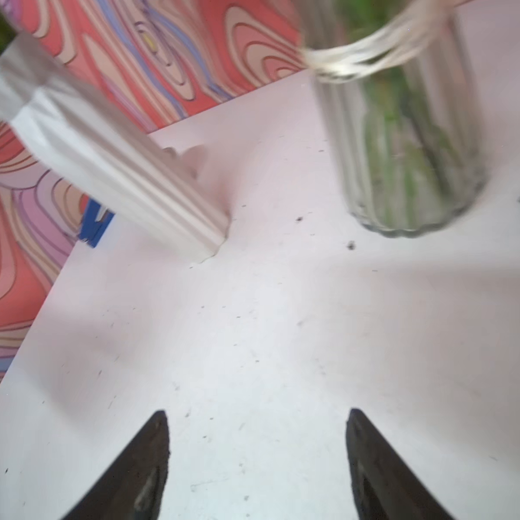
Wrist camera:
Prompt: A person stands across from the camera looking straight at it. To that person, is the white vase at (78, 134) on the left or right side of the cream ribbon at (349, 62)?
A) left
B) right
Response: B

Prompt: If the cream ribbon at (349, 62) and the white vase at (78, 134) were swept rightward together in the camera's view, which of the cream ribbon at (349, 62) or the white vase at (78, 134) would be at the back, liable to be bumped from behind?
A) the white vase
B) the cream ribbon
Response: A

